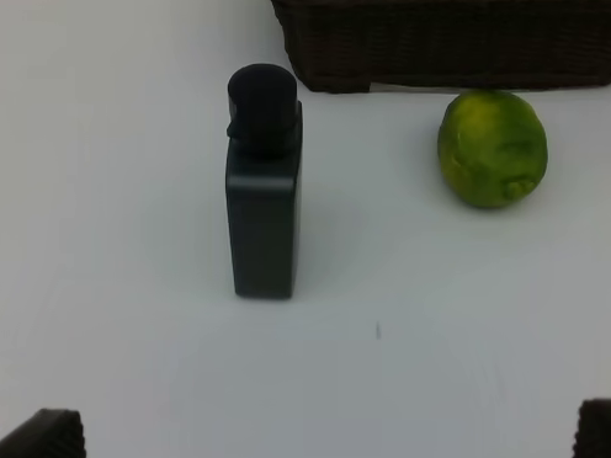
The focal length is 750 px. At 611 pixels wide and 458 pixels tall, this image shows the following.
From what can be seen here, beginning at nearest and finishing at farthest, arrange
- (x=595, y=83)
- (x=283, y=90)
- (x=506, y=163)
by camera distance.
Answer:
(x=283, y=90) → (x=506, y=163) → (x=595, y=83)

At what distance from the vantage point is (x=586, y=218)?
1.585 ft

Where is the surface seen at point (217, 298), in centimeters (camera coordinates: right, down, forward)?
(-5.1, 4.0, 43.4)

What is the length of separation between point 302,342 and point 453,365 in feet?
0.28

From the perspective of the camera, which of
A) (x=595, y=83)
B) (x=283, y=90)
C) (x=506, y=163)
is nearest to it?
(x=283, y=90)

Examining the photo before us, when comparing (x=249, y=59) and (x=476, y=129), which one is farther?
(x=249, y=59)

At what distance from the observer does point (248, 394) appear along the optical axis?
0.40m

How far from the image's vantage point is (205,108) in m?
0.53

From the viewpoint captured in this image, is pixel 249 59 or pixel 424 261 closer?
pixel 424 261

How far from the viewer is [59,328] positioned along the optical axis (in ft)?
1.37

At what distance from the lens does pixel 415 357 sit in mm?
415

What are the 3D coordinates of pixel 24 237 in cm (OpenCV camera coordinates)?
(-17.0, 0.5, 45.5)

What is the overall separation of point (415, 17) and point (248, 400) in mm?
259

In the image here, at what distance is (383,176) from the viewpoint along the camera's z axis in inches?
19.62

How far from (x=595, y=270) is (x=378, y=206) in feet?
0.45

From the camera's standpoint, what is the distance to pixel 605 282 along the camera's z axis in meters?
0.45

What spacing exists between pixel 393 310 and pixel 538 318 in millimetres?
84

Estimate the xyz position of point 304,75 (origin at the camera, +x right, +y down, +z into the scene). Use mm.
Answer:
(0, -108, 531)

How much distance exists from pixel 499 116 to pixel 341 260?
0.13m

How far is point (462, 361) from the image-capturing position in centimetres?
41.5

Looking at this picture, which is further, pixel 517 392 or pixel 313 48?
pixel 313 48

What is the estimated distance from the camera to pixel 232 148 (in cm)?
35.7

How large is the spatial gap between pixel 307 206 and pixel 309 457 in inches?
6.52
